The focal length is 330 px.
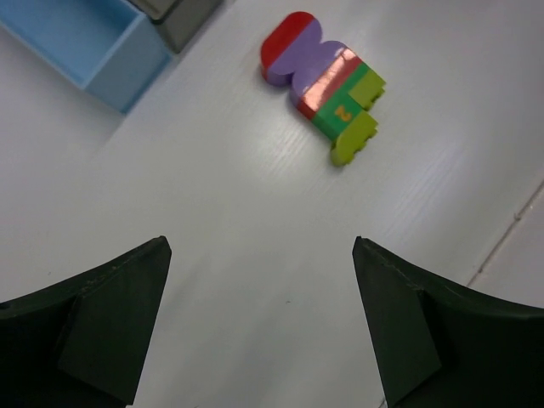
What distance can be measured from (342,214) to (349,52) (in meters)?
0.15

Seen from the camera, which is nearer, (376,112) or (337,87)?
(337,87)

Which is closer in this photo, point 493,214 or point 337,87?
point 337,87

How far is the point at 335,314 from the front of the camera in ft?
1.05

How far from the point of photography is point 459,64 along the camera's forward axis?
1.068 feet

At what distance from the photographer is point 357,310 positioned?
0.32 meters

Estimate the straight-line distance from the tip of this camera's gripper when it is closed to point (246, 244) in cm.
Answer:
17.2

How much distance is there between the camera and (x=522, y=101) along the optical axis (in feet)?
1.07

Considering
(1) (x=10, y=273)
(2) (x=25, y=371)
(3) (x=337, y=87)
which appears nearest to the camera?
(2) (x=25, y=371)

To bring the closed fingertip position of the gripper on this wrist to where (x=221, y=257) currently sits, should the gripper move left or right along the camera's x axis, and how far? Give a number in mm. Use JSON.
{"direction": "left", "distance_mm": 45}

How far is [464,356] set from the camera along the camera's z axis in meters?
0.06

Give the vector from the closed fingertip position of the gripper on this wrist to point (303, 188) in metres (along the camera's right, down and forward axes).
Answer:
(0.034, -0.034, 0.172)

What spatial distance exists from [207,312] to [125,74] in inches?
8.81

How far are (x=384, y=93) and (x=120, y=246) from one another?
0.29 m

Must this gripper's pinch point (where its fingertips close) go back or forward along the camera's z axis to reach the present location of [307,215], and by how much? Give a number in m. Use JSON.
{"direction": "forward", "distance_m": 0.172}

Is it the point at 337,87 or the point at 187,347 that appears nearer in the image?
the point at 337,87

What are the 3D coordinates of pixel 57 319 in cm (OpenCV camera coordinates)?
(-4.9, 2.6, 7.5)

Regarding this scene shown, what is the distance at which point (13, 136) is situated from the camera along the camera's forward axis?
0.31 meters

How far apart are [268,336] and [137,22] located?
28.8 centimetres

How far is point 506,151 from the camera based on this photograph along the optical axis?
1.070 ft

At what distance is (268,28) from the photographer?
32.1cm

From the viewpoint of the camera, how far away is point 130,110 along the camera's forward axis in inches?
12.47

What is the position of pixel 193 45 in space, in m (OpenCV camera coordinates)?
(-0.079, -0.153, 0.319)

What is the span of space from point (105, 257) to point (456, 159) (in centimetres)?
35.3

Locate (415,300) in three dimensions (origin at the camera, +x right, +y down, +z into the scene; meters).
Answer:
(0.036, 0.025, 0.085)

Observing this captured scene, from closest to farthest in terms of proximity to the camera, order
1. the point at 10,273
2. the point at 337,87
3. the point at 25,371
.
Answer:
1. the point at 25,371
2. the point at 337,87
3. the point at 10,273

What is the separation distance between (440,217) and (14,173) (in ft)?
1.35
